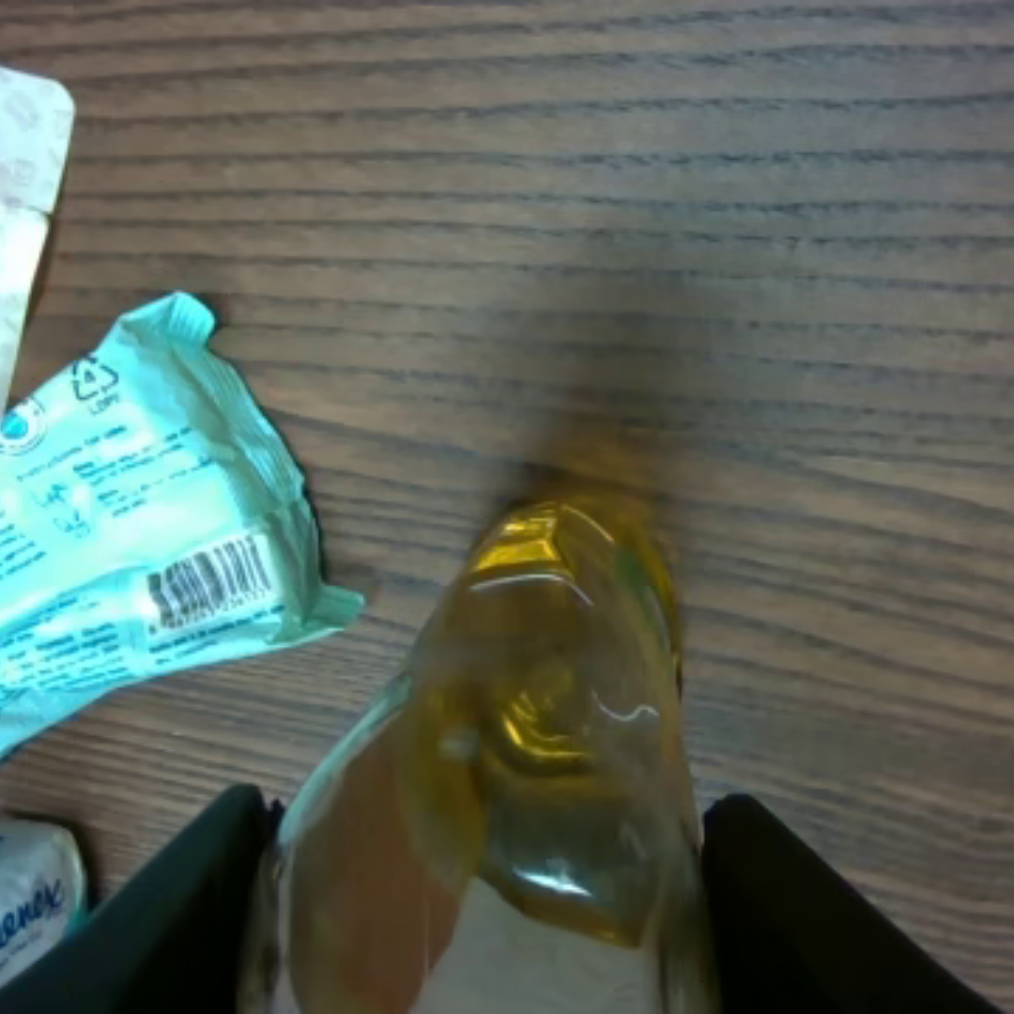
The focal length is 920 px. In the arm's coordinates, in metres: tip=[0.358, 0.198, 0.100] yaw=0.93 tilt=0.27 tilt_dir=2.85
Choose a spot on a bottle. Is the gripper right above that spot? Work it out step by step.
Bottle: pixel (477, 885)
Where the gripper would land: (514, 838)
Error right in the picture ≈ -0.002 m
Error up in the picture ≈ 0.004 m
Picture right, in the arm's axes = (cos(yaw), sin(yaw)) = (cos(0.93), sin(0.93)) = (0.598, 0.802)
Picture up, in the arm's axes = (-sin(yaw), cos(yaw)) = (-0.802, 0.598)
Move = error right · picture right + error up · picture up = -0.002 · (0.598, 0.802) + 0.004 · (-0.802, 0.598) = (-0.004, 0.001) m
Target = tip + move = (0.358, 0.198) + (-0.004, 0.001) = (0.354, 0.199) m
Length of the move = √((-0.004)² + 0.001²) = 0.004 m
Lined up (within 0.02 m)? 0.004 < 0.02, so yes
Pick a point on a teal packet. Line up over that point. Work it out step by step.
Teal packet: pixel (83, 561)
Where the gripper would land: (514, 838)
Error right in the picture ≈ -0.096 m
Error up in the picture ≈ 0.007 m
Picture right, in the arm's axes = (cos(yaw), sin(yaw)) = (cos(0.93), sin(0.93)) = (0.598, 0.802)
Picture up, in the arm's axes = (-sin(yaw), cos(yaw)) = (-0.802, 0.598)
Move = error right · picture right + error up · picture up = -0.096 · (0.598, 0.802) + 0.007 · (-0.802, 0.598) = (-0.063, -0.073) m
Target = tip + move = (0.358, 0.198) + (-0.063, -0.073) = (0.295, 0.125) m
Length of the move = √((-0.063)² + (-0.073)²) = 0.096 m
Lined up before the move (within 0.02 m)? 0.096 ≥ 0.02, so no
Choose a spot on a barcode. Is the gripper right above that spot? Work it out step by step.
Barcode: pixel (215, 581)
Where the gripper would land: (514, 838)
Error right in the picture ≈ -0.070 m
Error up in the picture ≈ 0.002 m
Picture right, in the arm's axes = (cos(yaw), sin(yaw)) = (cos(0.93), sin(0.93)) = (0.598, 0.802)
Picture up, in the arm's axes = (-sin(yaw), cos(yaw)) = (-0.802, 0.598)
Move = error right · picture right + error up · picture up = -0.070 · (0.598, 0.802) + 0.002 · (-0.802, 0.598) = (-0.043, -0.055) m
Target = tip + move = (0.358, 0.198) + (-0.043, -0.055) = (0.315, 0.143) m
Length of the move = √((-0.043)² + (-0.055)²) = 0.070 m
Lined up (within 0.02 m)? 0.070 ≥ 0.02, so no
